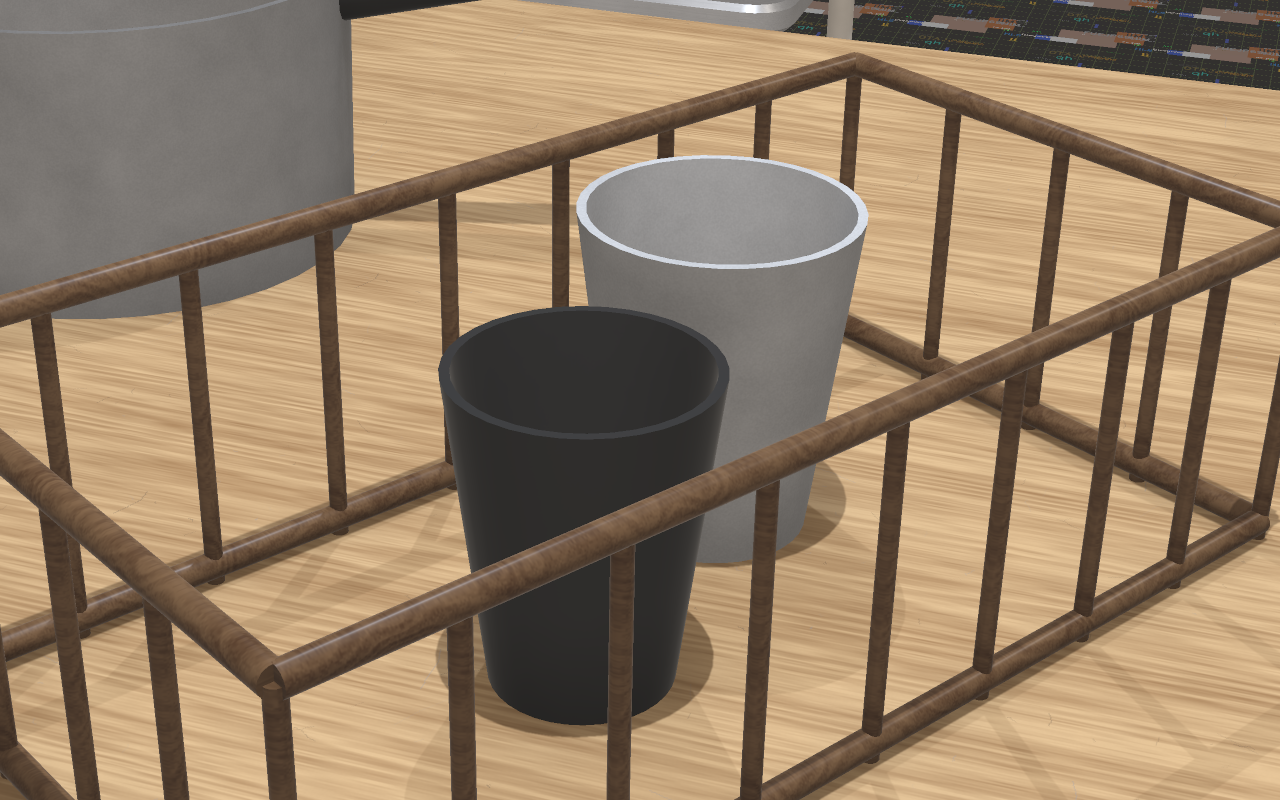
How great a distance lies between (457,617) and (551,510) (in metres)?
0.107

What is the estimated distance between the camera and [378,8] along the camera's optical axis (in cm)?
83.2

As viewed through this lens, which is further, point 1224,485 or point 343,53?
point 343,53

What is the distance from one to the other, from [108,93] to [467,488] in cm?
28.7

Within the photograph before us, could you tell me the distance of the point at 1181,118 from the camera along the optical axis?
3.376 feet

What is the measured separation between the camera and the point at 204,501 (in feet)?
2.068

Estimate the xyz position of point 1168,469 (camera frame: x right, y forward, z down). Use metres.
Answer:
(0.177, 0.700, 0.023)

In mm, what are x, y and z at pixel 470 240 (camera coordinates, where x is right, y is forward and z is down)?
(-71, 881, -67)

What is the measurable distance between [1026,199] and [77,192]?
41.2cm

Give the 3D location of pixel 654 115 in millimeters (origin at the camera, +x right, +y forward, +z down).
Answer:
(5, 695, -95)

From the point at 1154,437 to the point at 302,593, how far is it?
0.306 m

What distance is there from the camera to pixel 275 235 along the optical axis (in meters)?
0.608

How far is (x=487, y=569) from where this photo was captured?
44.6 centimetres

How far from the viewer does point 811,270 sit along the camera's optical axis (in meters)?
0.608

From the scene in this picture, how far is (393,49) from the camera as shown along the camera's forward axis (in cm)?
109.8

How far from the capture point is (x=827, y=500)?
2.286 ft

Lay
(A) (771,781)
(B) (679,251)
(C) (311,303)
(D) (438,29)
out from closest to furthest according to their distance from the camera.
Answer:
(A) (771,781) → (B) (679,251) → (C) (311,303) → (D) (438,29)

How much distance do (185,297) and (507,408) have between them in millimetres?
98

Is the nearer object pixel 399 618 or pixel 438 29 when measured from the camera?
pixel 399 618

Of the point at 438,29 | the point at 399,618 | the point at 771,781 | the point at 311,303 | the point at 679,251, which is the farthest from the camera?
the point at 438,29

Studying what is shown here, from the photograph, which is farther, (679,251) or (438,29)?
(438,29)

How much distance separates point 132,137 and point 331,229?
0.609 ft

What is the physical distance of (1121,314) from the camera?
570 millimetres
